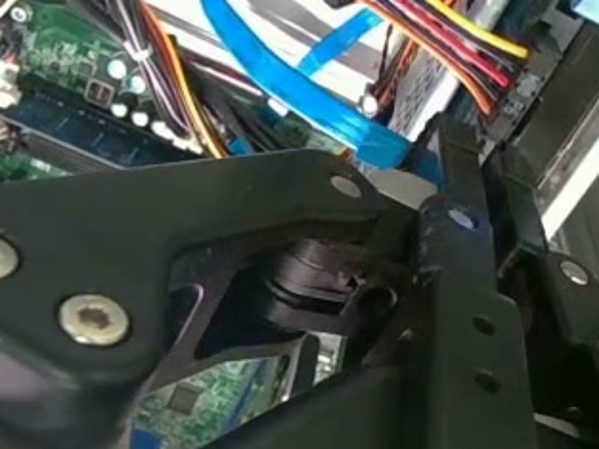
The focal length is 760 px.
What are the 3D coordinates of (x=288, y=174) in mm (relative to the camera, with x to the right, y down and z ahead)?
(-1, -7, 112)

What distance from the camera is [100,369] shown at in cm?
7.2

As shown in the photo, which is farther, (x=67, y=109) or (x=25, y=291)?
(x=67, y=109)

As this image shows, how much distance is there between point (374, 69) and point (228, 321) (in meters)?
0.24

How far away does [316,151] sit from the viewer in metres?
0.12

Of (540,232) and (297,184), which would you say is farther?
(540,232)

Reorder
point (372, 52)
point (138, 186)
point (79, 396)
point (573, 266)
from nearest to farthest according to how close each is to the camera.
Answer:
point (79, 396) → point (138, 186) → point (573, 266) → point (372, 52)

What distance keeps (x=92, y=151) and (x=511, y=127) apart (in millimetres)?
211

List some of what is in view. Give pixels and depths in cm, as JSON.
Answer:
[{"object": "motherboard", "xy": [71, 65], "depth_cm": 33.8}]

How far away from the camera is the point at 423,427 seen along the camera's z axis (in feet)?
0.25

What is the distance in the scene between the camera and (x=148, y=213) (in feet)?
0.30

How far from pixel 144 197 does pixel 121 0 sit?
0.579 ft

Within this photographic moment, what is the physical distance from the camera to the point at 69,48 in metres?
0.33

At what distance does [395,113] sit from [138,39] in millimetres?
89

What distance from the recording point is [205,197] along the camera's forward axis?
0.328ft

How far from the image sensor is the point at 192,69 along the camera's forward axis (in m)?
0.28

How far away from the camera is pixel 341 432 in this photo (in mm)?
79

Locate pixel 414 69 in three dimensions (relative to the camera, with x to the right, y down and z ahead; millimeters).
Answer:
(36, -49, 236)
